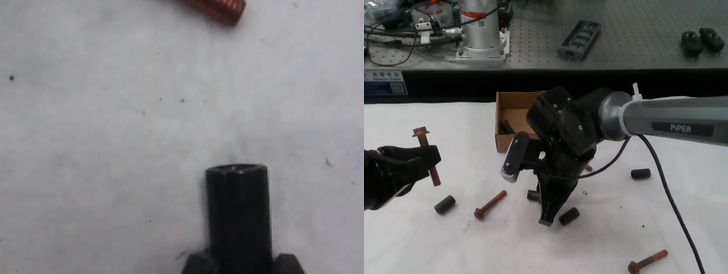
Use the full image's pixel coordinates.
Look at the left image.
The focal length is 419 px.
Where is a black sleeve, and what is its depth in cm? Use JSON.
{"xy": [236, 221], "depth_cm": 11.2}
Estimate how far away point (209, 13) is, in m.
0.112
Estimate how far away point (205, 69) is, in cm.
11.9
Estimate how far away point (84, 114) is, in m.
0.114
